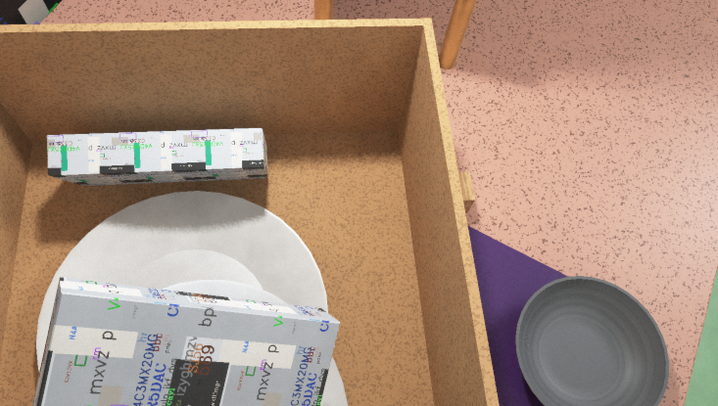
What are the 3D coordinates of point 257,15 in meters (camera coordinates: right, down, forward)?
(-0.122, -0.225, 0.737)

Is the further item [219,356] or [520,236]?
[520,236]

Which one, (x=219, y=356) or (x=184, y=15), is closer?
(x=219, y=356)

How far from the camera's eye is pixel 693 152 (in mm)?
700

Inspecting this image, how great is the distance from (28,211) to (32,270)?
0.207 ft

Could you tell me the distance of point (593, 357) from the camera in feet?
1.910

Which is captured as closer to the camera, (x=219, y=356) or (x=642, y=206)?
(x=219, y=356)

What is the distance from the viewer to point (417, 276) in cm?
60.3

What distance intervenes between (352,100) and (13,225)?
1.140 ft

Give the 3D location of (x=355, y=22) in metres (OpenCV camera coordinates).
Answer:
(-0.003, -0.154, 0.524)

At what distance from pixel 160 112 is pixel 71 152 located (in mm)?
101

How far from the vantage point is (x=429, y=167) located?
53.0 centimetres

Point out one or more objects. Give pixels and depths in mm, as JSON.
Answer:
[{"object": "box", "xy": [158, 157], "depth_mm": 543}, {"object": "bowl", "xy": [592, 354], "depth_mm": 583}]

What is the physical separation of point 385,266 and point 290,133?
0.592ft

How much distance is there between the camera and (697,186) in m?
0.681

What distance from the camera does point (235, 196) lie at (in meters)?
0.629

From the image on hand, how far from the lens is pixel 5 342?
21.62 inches

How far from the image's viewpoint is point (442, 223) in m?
0.494
